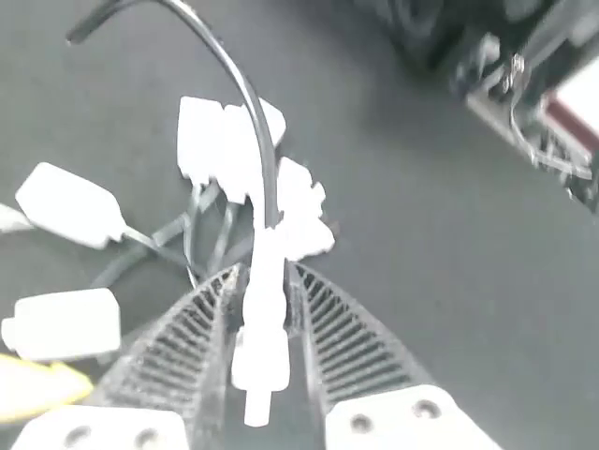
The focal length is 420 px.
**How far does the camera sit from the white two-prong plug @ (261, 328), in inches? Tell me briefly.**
Measured from the camera, the white two-prong plug @ (261, 328) is 4.7 in away.

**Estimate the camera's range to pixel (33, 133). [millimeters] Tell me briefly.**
In camera coordinates, pixel (33, 133) has a depth of 298 mm.

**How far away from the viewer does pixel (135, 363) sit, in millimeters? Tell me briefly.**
Looking through the camera, pixel (135, 363) is about 88 mm away.

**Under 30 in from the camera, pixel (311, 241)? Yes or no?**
yes

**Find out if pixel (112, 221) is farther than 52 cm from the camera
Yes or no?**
no

